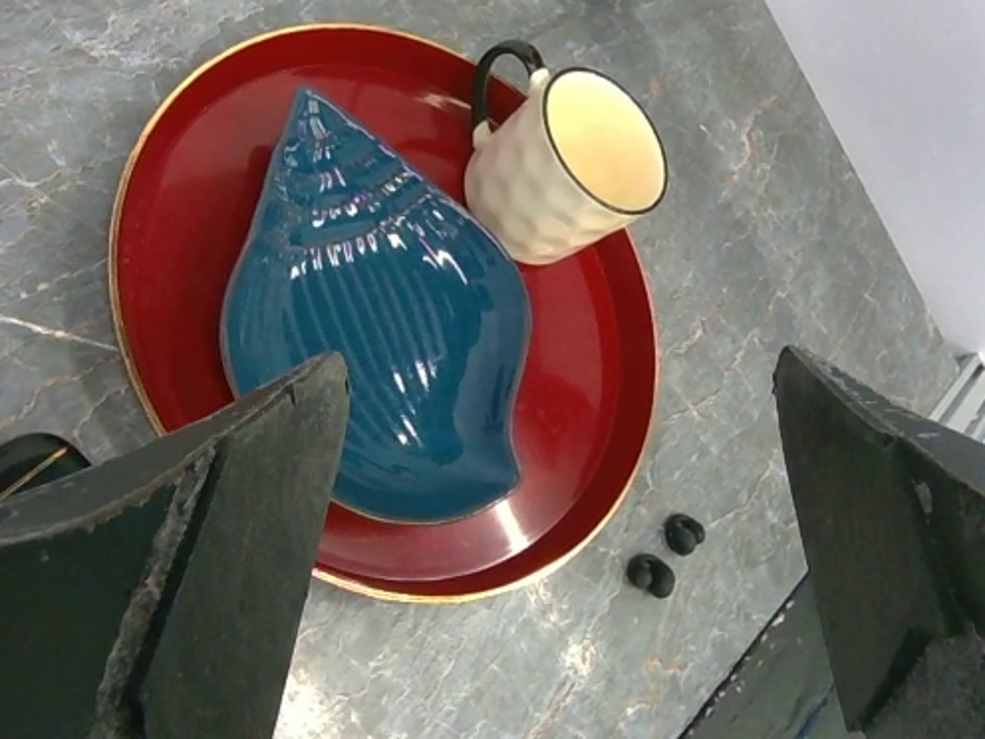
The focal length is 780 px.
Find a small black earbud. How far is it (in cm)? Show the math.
Pixel: (648, 571)
Opposite edges: (628, 564), (675, 585)
Span in pixels = √((675 - 628)² + (585 - 564)²) = 51 px
Real span ≈ 2.9 cm
Depth = focal length × real span / span in pixels = 780 × 2.9 / 51 = 44.4 cm
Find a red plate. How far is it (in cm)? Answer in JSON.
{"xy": [197, 161], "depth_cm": 36.0}
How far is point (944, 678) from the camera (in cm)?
8.2
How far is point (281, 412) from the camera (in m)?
0.114
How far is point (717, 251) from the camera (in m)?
0.605
